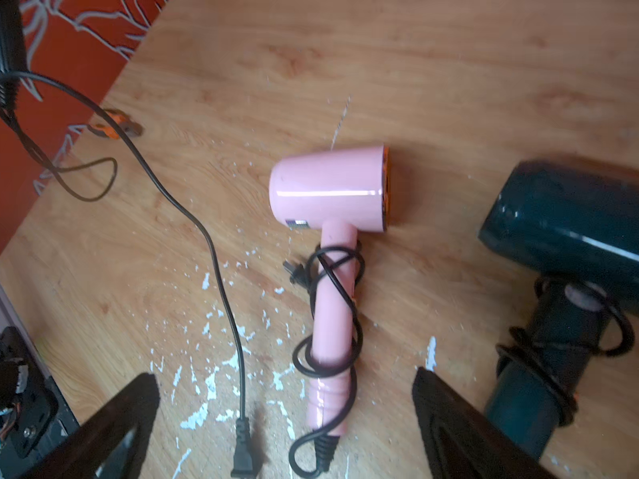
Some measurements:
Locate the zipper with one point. I don't see any zipper in this image.
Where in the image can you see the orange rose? I'd need a view that shows the orange rose, and this one doesn't.
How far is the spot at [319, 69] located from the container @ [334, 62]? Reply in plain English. I can't see the container here.
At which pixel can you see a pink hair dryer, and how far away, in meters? [326, 190], 0.25 m
